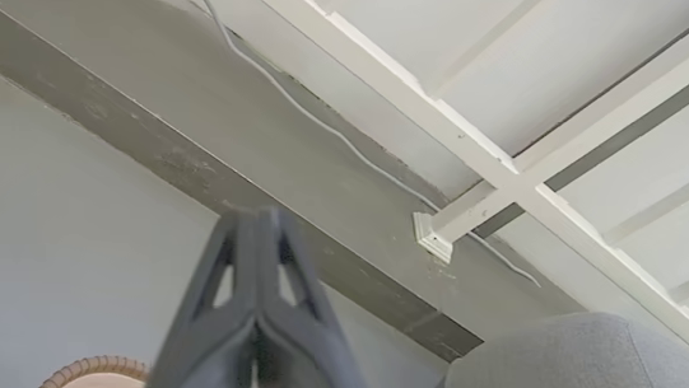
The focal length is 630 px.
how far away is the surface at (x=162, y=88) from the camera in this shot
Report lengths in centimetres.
It's about 74.4 centimetres away.
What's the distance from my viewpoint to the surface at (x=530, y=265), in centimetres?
That's 127.1 centimetres.
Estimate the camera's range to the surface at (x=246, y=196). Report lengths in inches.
It's 30.3 inches away.
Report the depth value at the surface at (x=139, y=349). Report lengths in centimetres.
The camera is 58.3 centimetres from the surface at (x=139, y=349).
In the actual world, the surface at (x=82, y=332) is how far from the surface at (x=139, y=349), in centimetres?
They're about 6.2 centimetres apart.
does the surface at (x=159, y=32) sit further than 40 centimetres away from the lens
Yes.
